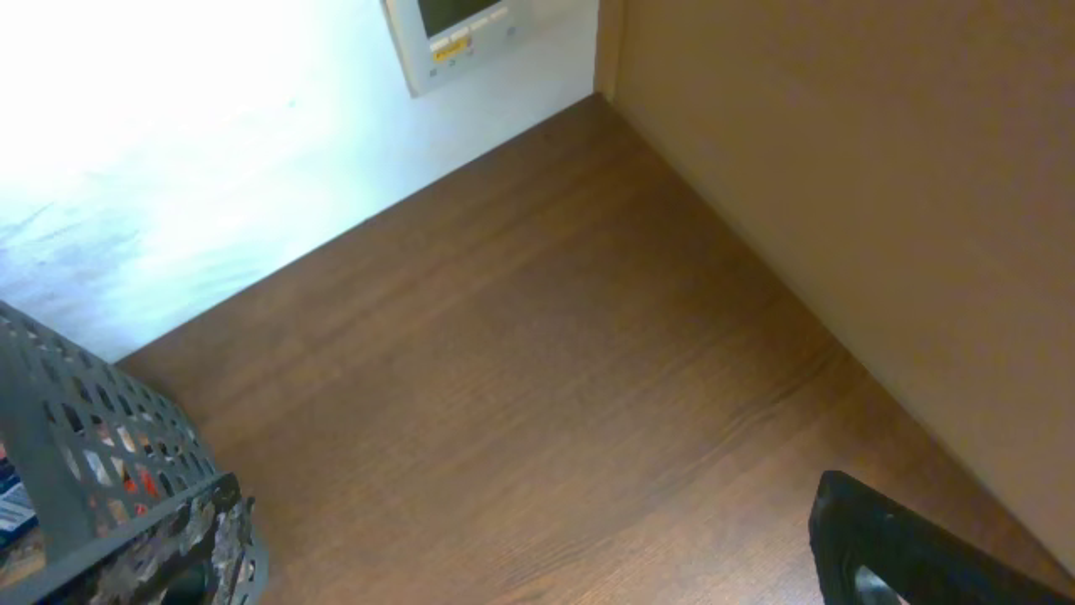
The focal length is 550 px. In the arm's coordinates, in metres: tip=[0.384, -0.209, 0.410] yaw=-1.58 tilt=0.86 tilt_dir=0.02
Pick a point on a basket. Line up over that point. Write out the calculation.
Basket: at (84, 446)
Spot straight below the gripper: (544, 541)
Error right in the image ≈ -0.264 m
Error up in the image ≈ 0.043 m
Image right, in the arm's axes = (cos(yaw), sin(yaw)) = (cos(-1.58), sin(-1.58)) = (-0.009, -1.000)
Image up, in the arm's axes = (-sin(yaw), cos(yaw)) = (1.000, -0.009)
Move = error right × image right + error up × image up = -0.264 × (-0.009, -1.000) + 0.043 × (1.000, -0.009) = (0.045, 0.264) m
Goal = tip + move = (0.384, -0.209) + (0.045, 0.264) = (0.429, 0.055) m
Length of the move = √(0.045² + 0.264²) = 0.268 m
Lined up to begin with (within 0.02 m)? 0.268 ≥ 0.02, so no
